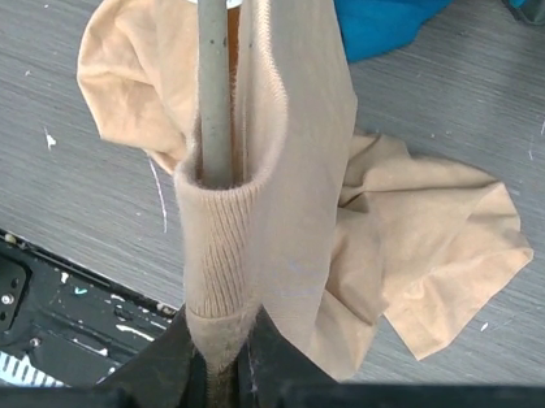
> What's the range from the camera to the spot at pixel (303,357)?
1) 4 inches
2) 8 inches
1)
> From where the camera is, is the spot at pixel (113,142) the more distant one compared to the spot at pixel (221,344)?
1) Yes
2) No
1)
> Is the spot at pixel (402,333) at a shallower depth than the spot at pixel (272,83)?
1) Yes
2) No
2)
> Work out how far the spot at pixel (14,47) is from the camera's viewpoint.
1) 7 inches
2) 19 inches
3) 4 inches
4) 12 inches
2)
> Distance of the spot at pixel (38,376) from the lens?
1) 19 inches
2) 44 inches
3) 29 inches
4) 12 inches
1)
